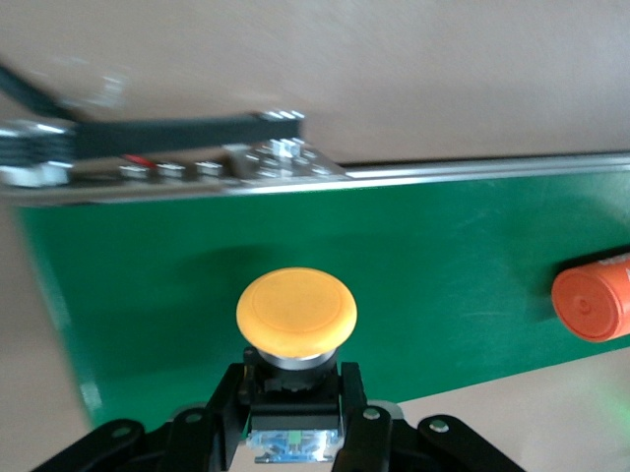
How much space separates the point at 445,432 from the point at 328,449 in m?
0.056

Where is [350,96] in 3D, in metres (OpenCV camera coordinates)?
(0.019, -0.085, 0.224)

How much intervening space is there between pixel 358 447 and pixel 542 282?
0.637 feet

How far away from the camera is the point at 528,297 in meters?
0.238

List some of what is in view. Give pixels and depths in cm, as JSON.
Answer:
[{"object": "button", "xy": [295, 314], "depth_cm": 12.4}]

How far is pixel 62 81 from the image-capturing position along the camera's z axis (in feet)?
0.594

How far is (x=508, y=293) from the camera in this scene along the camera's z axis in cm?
23.1

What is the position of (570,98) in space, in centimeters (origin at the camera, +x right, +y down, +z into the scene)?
(18.0, -10.1, 26.9)

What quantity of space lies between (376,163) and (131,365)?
180mm

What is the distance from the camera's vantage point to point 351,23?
207 mm

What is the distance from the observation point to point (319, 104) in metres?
0.221

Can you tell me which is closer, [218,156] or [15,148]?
[15,148]

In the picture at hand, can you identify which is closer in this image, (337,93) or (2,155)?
(2,155)

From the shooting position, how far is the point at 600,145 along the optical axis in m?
0.296

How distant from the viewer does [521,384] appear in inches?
16.12

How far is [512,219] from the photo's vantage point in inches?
8.17

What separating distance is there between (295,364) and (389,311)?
9.6 cm

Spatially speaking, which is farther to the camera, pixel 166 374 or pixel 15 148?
pixel 166 374
